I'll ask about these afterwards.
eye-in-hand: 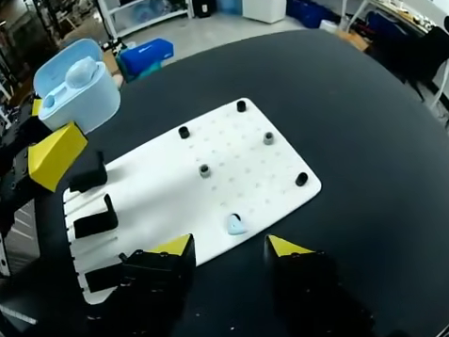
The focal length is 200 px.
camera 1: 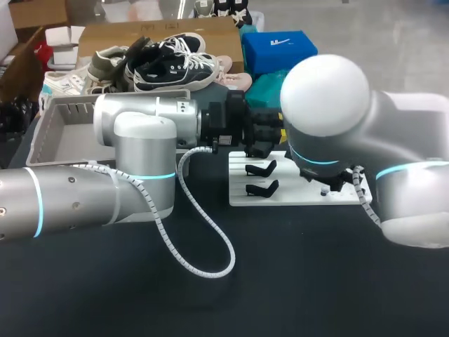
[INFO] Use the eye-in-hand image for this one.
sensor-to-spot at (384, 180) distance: 0.193 m
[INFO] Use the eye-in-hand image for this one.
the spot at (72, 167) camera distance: 0.244 m
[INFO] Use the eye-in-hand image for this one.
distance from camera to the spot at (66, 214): 0.199 m
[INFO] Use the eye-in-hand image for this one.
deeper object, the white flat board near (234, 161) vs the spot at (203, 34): the spot at (203, 34)
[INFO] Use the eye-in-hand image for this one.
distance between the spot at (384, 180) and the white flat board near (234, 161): 0.195 m
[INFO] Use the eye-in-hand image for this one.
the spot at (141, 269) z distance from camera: 0.075 m
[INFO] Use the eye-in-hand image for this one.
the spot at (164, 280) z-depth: 0.070 m
